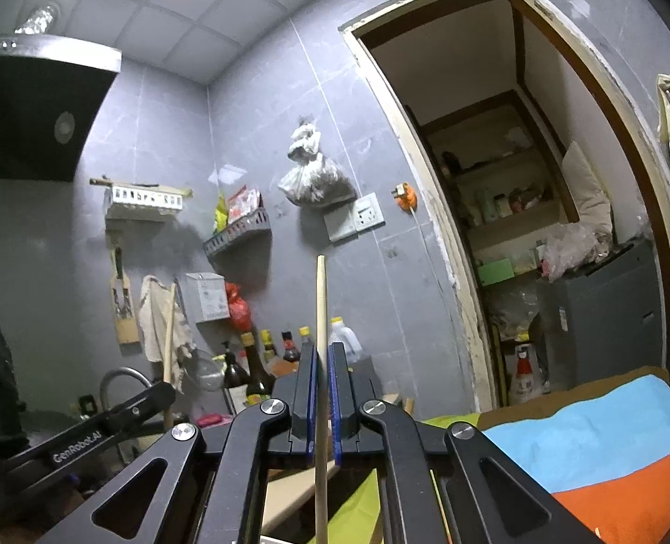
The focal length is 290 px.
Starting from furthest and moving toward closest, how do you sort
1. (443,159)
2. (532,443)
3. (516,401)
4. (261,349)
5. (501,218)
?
(443,159)
(501,218)
(516,401)
(261,349)
(532,443)

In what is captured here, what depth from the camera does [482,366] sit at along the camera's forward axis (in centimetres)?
62.9

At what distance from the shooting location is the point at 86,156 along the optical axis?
2.026 ft

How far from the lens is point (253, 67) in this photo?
3.328ft

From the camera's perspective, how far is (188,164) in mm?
999

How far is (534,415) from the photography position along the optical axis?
0.331 metres

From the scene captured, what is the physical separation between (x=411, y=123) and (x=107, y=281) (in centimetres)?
100.6

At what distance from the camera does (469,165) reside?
5.793 ft

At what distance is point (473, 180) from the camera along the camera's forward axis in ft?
5.796

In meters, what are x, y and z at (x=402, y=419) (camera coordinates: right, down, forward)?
(0.020, 0.043, 0.075)

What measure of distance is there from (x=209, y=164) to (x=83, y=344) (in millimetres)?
888

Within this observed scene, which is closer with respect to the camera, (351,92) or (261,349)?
(351,92)

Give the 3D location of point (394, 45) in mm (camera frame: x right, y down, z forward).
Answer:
(367, -1304, 1239)

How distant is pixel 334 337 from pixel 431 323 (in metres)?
0.260

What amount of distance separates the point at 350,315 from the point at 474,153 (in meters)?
1.653

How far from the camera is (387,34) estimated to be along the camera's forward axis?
2.625 feet

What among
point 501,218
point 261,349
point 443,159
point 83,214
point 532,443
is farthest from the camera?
point 443,159

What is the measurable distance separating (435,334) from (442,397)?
17.8cm

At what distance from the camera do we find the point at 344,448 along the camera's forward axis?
0.223 ft

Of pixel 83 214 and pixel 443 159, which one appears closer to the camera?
pixel 83 214

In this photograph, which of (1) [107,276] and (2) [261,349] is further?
(2) [261,349]

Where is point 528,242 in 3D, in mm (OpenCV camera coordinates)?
(1305, -204, 1595)

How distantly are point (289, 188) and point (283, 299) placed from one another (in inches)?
14.28
